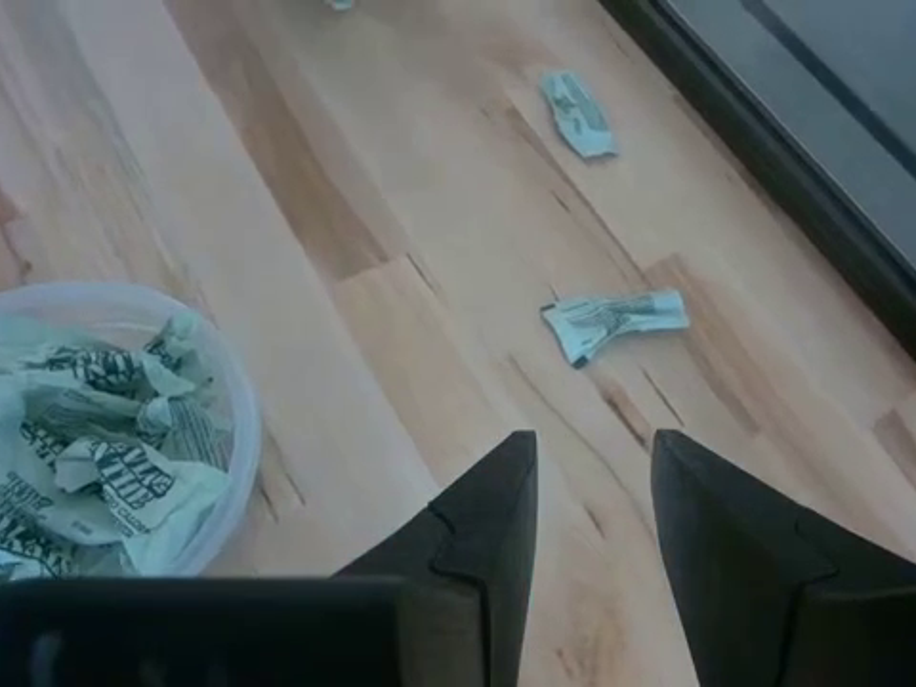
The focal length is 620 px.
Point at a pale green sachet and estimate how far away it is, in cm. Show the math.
Pixel: (586, 321)
Edge pixels: (557, 338), (679, 292)
Size in the image = sqrt((679 - 557)^2 + (338 - 292)^2) = 130 px
Physical size ≈ 5.8 cm
Distance from the camera = focal length * physical size / size in the image = 620 * 5.8 / 130 = 27.7 cm
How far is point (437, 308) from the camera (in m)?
0.264
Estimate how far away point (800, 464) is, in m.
0.264
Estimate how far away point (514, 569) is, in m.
0.074
